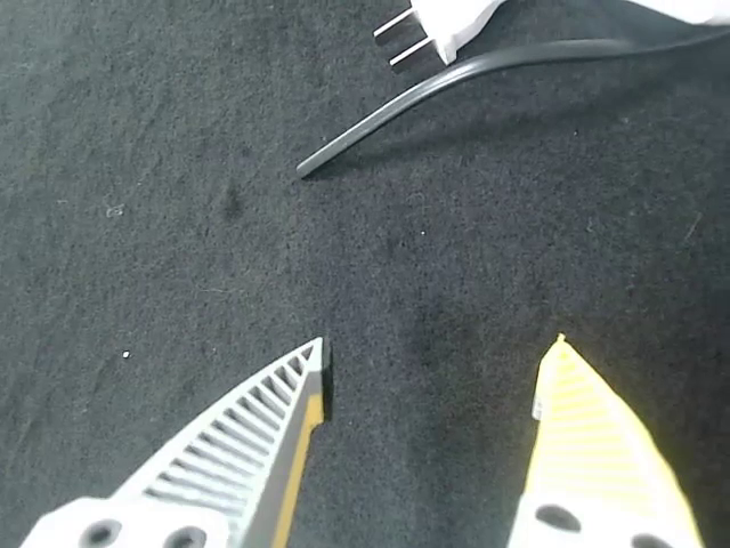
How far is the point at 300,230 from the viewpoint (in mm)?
167

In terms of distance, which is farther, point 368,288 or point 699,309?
point 368,288

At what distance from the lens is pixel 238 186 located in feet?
0.584

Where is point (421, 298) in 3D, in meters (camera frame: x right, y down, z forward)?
(0.020, 0.009, 0.150)

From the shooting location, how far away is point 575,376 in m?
0.106

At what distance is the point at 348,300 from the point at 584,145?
0.079 meters

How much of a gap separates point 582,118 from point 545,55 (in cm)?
2.3

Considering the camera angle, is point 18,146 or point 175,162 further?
point 18,146

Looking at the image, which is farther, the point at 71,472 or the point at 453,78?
the point at 71,472

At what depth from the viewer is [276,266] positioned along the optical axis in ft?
0.549

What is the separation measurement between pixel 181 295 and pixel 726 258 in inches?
6.22

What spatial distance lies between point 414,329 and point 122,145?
13.3 cm

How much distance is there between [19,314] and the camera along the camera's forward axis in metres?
0.200

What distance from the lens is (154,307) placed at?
0.180 meters

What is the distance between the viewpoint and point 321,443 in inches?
5.96

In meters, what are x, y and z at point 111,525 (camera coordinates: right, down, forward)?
(-0.034, 0.036, 0.073)

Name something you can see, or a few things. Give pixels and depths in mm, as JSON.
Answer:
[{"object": "loose two-prong plug", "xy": [428, 25], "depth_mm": 155}]

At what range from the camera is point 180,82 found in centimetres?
19.6
